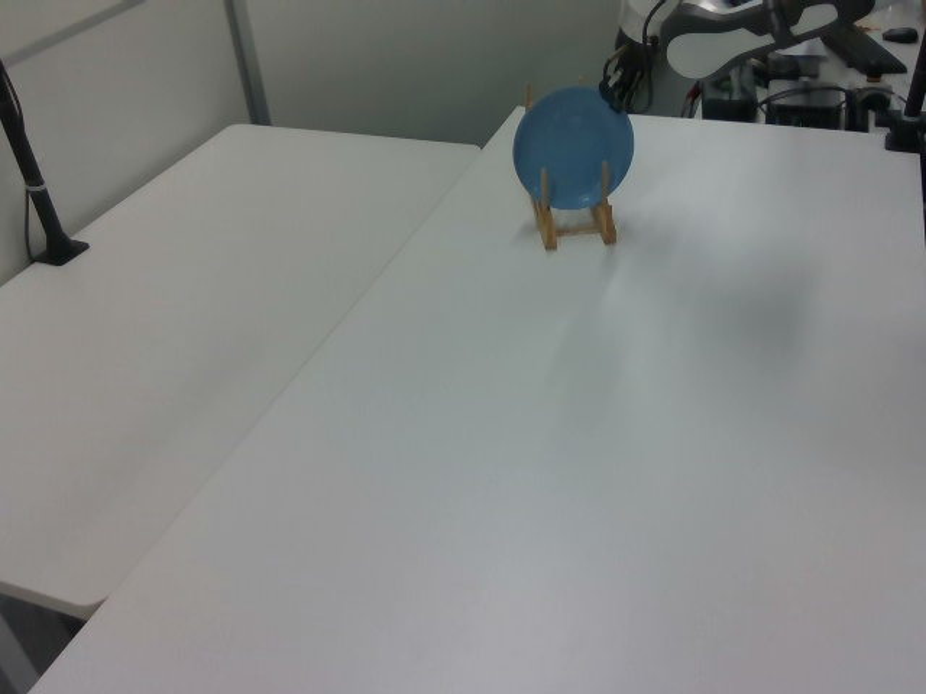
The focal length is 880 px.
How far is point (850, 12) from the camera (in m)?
0.970
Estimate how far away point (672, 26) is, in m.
1.091
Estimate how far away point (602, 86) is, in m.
1.312
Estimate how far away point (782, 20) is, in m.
1.008
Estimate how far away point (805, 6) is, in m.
0.985
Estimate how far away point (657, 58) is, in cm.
126.9
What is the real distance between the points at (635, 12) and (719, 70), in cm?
16.8
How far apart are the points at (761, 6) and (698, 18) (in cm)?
7.7
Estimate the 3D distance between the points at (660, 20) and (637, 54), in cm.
7.5
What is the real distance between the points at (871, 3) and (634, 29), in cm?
33.3
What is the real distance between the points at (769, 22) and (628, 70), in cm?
29.9
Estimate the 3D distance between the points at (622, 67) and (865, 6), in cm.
39.0
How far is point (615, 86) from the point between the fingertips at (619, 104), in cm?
10.1
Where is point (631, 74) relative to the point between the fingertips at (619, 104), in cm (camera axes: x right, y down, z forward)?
-0.1, -1.7, -10.3
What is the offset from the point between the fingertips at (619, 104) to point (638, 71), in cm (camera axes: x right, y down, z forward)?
0.9, -2.0, -10.6
